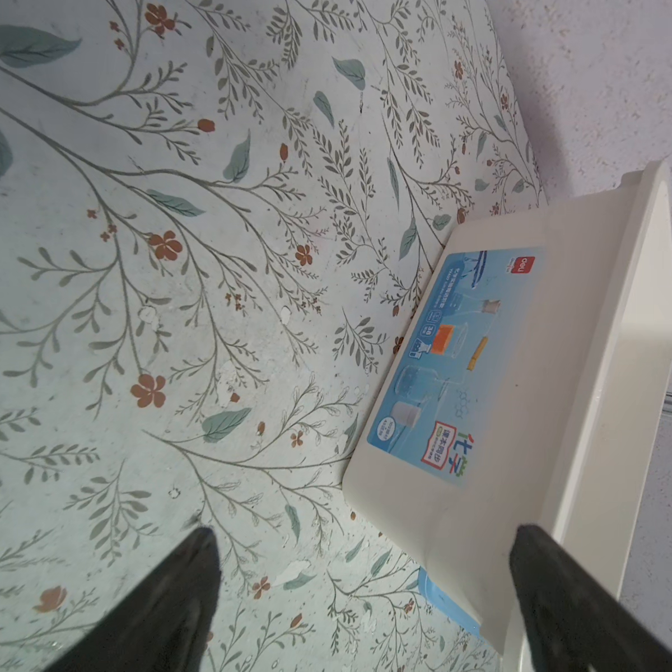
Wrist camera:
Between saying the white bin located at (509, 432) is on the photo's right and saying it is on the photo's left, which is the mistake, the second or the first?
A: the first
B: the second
B
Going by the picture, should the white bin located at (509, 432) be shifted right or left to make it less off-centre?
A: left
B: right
A
